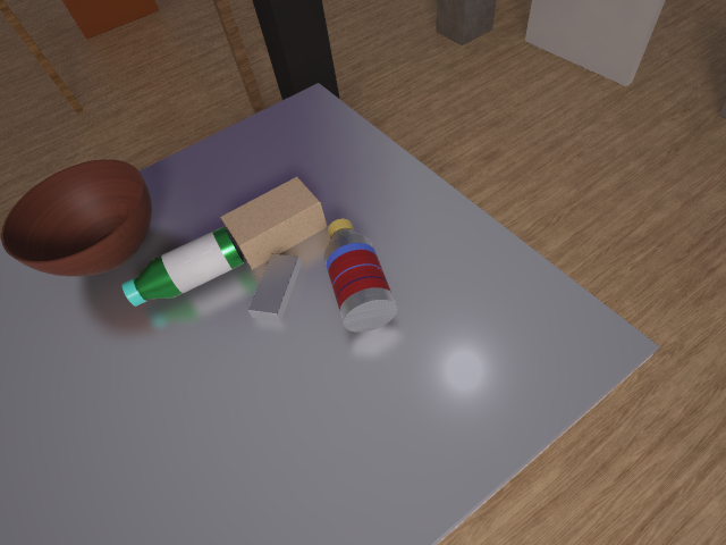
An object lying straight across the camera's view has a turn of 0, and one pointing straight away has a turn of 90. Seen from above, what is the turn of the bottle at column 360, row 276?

74 deg

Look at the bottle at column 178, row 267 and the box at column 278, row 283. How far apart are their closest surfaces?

3.1cm

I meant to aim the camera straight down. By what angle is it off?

36 deg

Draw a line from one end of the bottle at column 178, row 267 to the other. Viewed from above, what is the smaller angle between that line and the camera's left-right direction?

29 deg

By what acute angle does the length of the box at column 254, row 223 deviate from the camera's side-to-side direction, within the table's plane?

33 deg

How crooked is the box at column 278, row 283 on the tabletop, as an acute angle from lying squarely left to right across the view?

78 deg

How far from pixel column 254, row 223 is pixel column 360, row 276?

16.1cm

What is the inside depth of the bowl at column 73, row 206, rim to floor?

8.0cm

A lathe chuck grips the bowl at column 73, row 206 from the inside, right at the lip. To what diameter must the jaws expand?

16.3cm

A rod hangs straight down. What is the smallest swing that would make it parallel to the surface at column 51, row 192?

12 deg

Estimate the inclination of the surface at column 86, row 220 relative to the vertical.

43 deg

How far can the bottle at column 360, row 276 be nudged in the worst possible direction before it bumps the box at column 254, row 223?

3.2cm

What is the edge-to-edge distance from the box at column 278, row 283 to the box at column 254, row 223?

0.7cm

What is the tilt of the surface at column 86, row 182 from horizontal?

72 deg

